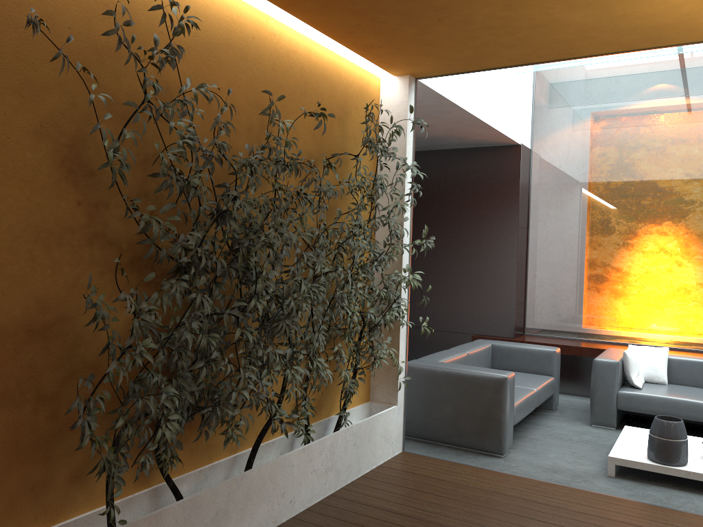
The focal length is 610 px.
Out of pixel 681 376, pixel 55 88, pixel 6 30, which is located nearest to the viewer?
pixel 6 30

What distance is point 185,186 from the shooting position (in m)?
2.71

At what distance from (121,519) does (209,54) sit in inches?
92.9

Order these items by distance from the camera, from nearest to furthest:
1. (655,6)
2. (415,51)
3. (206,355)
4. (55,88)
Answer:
(55,88), (206,355), (655,6), (415,51)

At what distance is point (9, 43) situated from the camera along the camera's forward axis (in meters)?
2.33

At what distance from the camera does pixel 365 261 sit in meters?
4.31

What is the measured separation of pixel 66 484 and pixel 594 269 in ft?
21.4

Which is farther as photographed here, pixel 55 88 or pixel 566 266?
pixel 566 266

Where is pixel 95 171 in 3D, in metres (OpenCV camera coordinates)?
(-1.12, -0.41, 2.67)

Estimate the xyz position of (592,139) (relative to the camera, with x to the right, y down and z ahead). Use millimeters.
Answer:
(2971, -1530, 7518)

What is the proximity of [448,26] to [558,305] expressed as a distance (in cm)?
489

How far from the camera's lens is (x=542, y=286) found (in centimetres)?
782

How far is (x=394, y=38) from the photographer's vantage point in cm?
397

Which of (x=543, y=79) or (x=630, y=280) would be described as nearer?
(x=630, y=280)

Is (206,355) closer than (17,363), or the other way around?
(17,363)

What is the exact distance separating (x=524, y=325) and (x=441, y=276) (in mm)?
1255

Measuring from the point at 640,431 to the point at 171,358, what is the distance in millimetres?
4186

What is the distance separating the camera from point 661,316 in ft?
23.4

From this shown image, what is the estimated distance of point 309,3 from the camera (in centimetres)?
346

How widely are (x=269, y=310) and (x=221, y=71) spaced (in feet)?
4.36

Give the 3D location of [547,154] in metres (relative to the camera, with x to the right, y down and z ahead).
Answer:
(2.51, -1.39, 7.79)

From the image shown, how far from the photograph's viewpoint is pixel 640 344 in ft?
23.7

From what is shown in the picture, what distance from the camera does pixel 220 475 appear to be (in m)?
3.41
